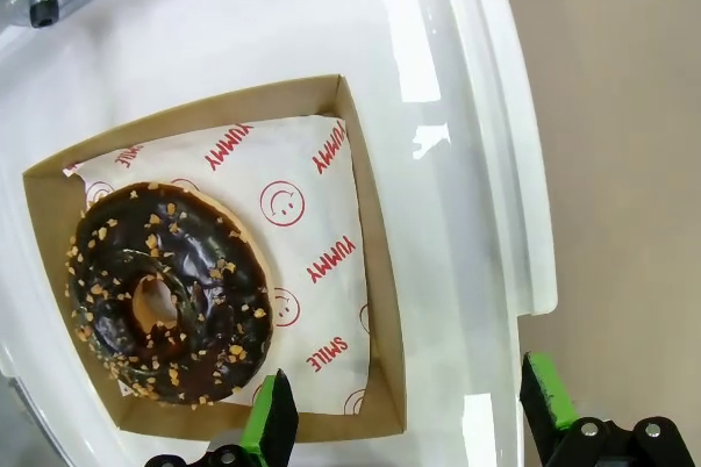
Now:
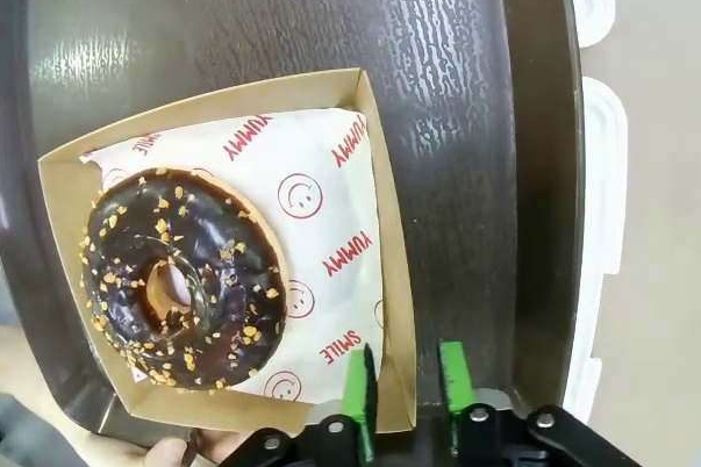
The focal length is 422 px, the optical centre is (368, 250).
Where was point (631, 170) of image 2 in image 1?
[544, 44]
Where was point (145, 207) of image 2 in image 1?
moved
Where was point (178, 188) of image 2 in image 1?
moved
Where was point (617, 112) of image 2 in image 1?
out of view
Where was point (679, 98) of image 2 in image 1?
out of view
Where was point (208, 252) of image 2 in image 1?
moved
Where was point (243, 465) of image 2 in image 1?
on the gripper
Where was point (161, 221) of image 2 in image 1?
moved
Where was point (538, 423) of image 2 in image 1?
on the gripper
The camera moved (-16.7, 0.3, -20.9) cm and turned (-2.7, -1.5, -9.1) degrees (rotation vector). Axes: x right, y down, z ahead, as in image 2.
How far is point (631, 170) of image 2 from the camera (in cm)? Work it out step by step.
Match in image 1: (544, 44)
Lens distortion: too large to triangulate
Depth ≈ 34.3 cm
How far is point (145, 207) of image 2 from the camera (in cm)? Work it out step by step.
Match in image 1: it moved, so can't triangulate
Depth ≈ 14.2 cm
